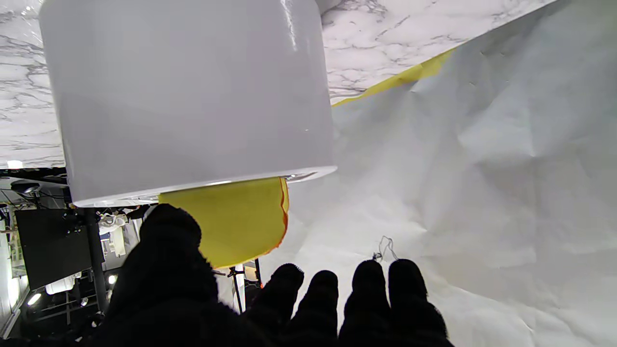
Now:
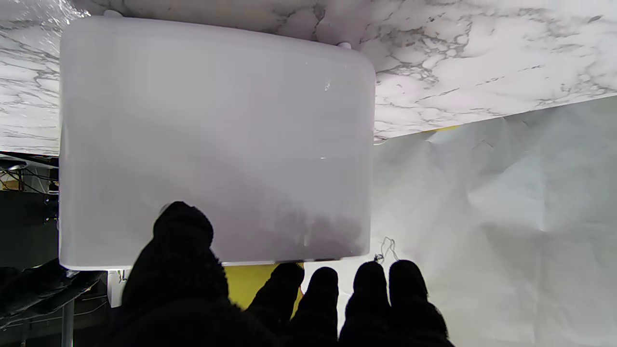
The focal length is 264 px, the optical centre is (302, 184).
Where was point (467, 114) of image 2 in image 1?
[430, 46]
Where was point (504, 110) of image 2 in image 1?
[464, 34]
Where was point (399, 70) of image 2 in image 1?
[346, 4]
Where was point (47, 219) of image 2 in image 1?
[68, 232]
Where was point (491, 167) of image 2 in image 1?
[476, 106]
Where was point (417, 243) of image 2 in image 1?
[415, 195]
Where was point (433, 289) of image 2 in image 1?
[437, 234]
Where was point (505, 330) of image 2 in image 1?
[508, 256]
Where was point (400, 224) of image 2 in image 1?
[397, 178]
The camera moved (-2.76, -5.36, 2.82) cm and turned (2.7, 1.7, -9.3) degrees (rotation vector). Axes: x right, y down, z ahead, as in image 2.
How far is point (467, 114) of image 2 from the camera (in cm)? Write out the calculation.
Same point in image 1: (430, 46)
Lens distortion: small
Without the rotation = (430, 46) rotated by (-2.7, -1.7, 9.3) degrees = (437, 84)
Disparity in x = 437 - 467 = -30 px
Pixels from centre = 437 - 302 = 135 px
Depth = (focal length * move right - pixels from centre * move ahead) / disparity = (264 * (-2.76) - 135 * 2.82) / (-30) = (-728.64 - 380.7) / (-30) = -1109.34 / (-30) = 37.0 cm
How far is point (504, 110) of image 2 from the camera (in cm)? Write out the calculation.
Same point in image 1: (464, 34)
Lens distortion: small
Without the rotation = (464, 34) rotated by (-2.7, -1.7, 9.3) degrees = (470, 79)
Disparity in x = 470 - 504 = -34 px
Pixels from centre = 470 - 302 = 168 px
Depth = (focal length * move right - pixels from centre * move ahead) / disparity = (264 * (-2.76) - 168 * 2.82) / (-34) = (-728.64 - 473.76) / (-34) = -1202.4 / (-34) = 35.4 cm
